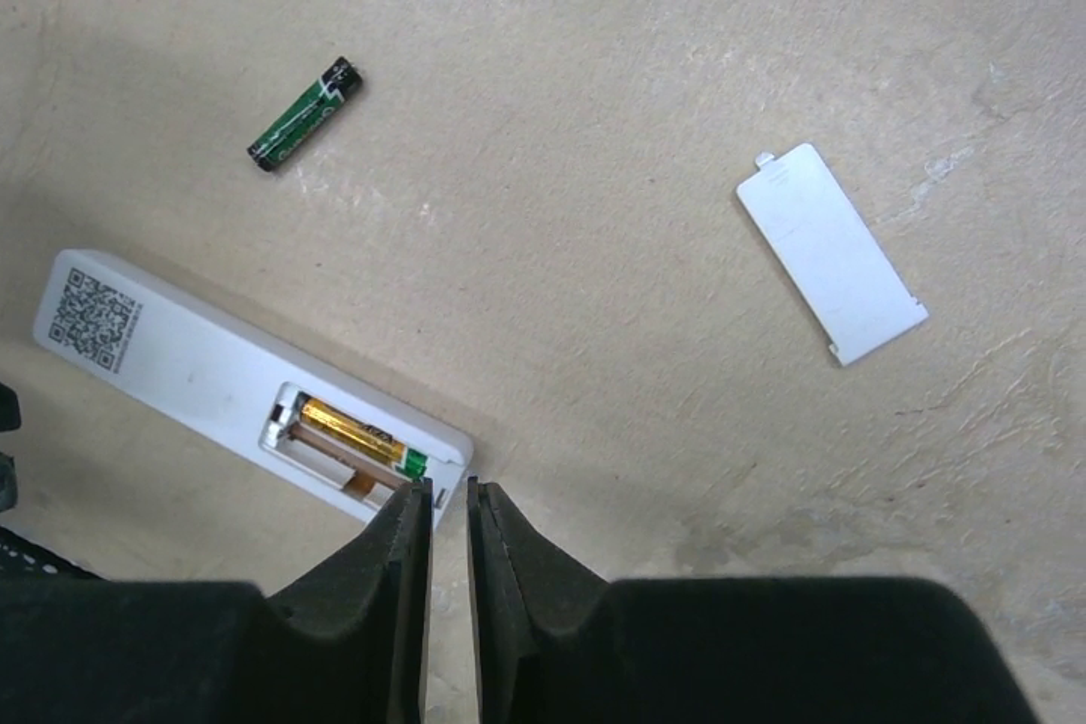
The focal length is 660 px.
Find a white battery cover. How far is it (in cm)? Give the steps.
Location: (833, 248)
Edges: (771, 154), (886, 343)
Span in the image = √((886 - 771)² + (343 - 154)²) = 221 px
Actual span ≈ 6.4 cm
Depth = focal length × actual span / span in the image = 660 × 6.4 / 221 = 19.1 cm
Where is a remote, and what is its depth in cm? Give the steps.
Location: (202, 353)
Edges: (47, 289), (450, 496)
Span in the image = √((450 - 47)² + (496 - 289)²) = 453 px
Actual span ≈ 14.7 cm
Depth = focal length × actual span / span in the image = 660 × 14.7 / 453 = 21.4 cm
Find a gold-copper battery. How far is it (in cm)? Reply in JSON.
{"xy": [358, 433], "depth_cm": 20.1}
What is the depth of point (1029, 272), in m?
0.181
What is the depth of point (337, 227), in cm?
21.4
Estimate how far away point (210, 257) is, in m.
0.223
